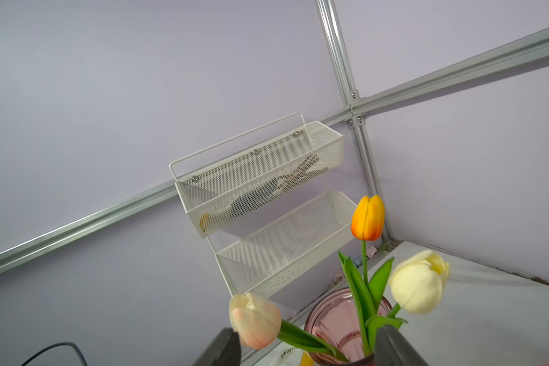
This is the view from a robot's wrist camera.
lateral gap from the gripper to the cream tulip at (254, 313):
left by 41 mm
fingertip plane to the cream tulip at (254, 313):
66 mm
the orange tulip at (368, 216) lateral position vs fingertips:
right by 61 mm
lens-to-orange tulip at (368, 216) distance:
232 mm
